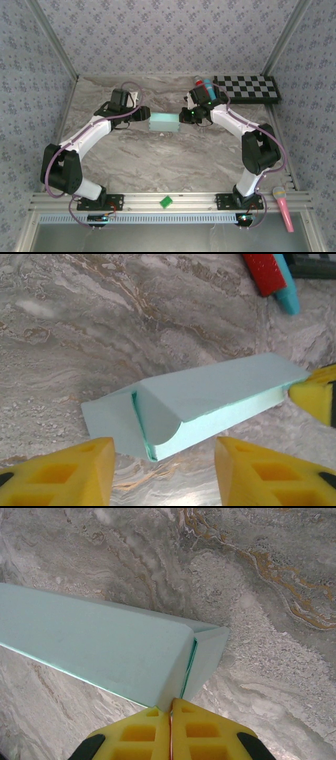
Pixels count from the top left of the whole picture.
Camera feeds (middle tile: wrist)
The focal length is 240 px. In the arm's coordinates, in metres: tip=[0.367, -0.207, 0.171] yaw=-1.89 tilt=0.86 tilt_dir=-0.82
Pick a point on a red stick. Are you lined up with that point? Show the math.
Red stick: at (255, 254)
Going straight down, the gripper lands at: (86, 439)
Gap right in the image ≈ 0.234 m
Gap up in the image ≈ 0.280 m
Image right, in the arm's axes = (cos(yaw), sin(yaw)) = (cos(-1.89), sin(-1.89)) = (-0.314, -0.949)
Image up, in the arm's axes = (-sin(yaw), cos(yaw)) = (0.949, -0.314)
Move = gap right · image right + gap up · image up = 0.234 · (-0.314, -0.949) + 0.280 · (0.949, -0.314) = (0.192, -0.310) m
New position = tip + move = (0.367, -0.207) + (0.192, -0.310) = (0.559, -0.517) m
Distance to move = √(0.192² + (-0.310)²) = 0.365 m
Lined up (within 0.02 m)? 0.365 ≥ 0.02, so no
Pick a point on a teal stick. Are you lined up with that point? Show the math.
Teal stick: at (288, 298)
Going straight down, the gripper lands at: (86, 439)
Gap right in the image ≈ 0.310 m
Gap up in the image ≈ 0.224 m
Image right, in the arm's axes = (cos(yaw), sin(yaw)) = (cos(-1.89), sin(-1.89)) = (-0.314, -0.949)
Image up, in the arm's axes = (-sin(yaw), cos(yaw)) = (0.949, -0.314)
Move = gap right · image right + gap up · image up = 0.310 · (-0.314, -0.949) + 0.224 · (0.949, -0.314) = (0.115, -0.365) m
New position = tip + move = (0.367, -0.207) + (0.115, -0.365) = (0.482, -0.572) m
Distance to move = √(0.115² + (-0.365)²) = 0.383 m
Lined up (within 0.02 m)? 0.383 ≥ 0.02, so no
